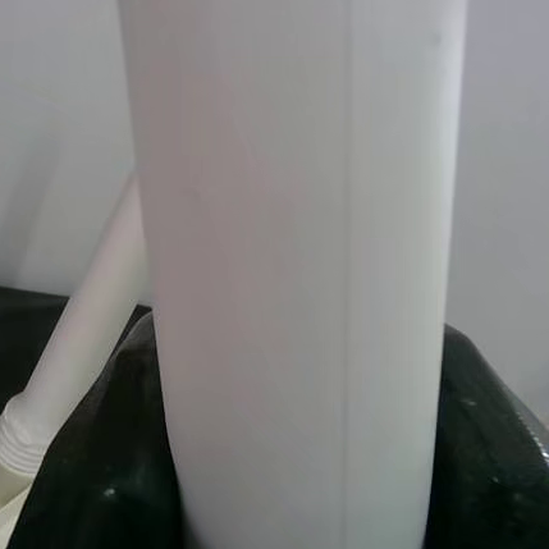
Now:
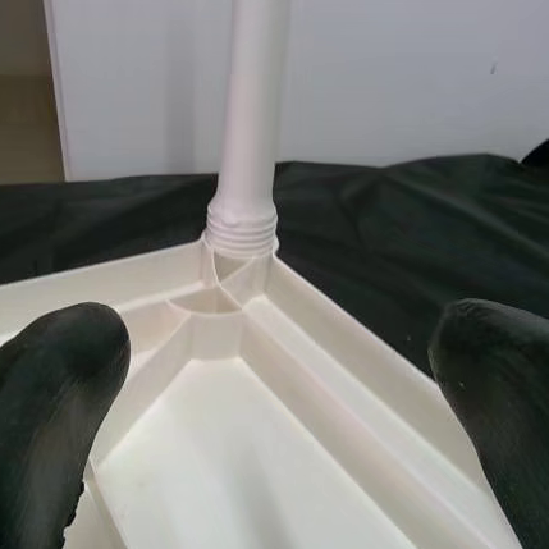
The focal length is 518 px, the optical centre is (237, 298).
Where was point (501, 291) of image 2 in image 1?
out of view
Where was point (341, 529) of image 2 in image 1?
out of view
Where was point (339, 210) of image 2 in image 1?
hidden
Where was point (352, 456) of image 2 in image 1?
out of view
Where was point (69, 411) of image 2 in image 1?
on the gripper
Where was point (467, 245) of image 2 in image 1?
hidden
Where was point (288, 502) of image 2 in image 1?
out of view
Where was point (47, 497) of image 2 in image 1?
on the gripper
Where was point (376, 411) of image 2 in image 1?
out of view
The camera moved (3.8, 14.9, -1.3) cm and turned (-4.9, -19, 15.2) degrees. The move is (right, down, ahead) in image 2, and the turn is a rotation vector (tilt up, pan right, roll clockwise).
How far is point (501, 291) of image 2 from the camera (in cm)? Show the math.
Same point in image 1: out of view, so can't triangulate
Estimated depth ≈ 36.9 cm
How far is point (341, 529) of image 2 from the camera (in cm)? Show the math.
Same point in image 1: out of view, so can't triangulate
Estimated depth ≈ 20.6 cm
